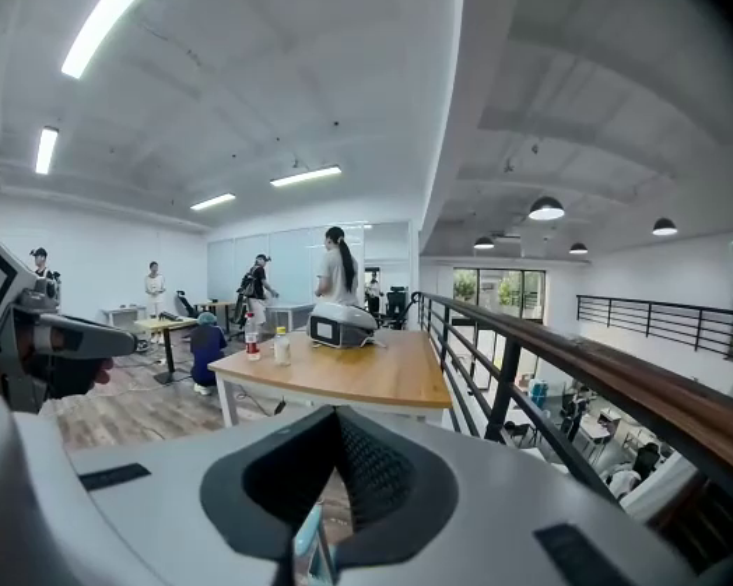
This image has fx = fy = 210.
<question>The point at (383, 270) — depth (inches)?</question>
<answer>194.3 in</answer>
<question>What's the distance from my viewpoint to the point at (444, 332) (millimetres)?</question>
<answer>1945 mm</answer>
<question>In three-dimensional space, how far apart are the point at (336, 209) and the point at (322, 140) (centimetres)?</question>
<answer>134.2 cm</answer>
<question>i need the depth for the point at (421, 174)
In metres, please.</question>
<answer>3.693 m</answer>
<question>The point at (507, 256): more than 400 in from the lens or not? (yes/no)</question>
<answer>no</answer>
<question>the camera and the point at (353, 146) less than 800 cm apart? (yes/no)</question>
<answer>yes</answer>
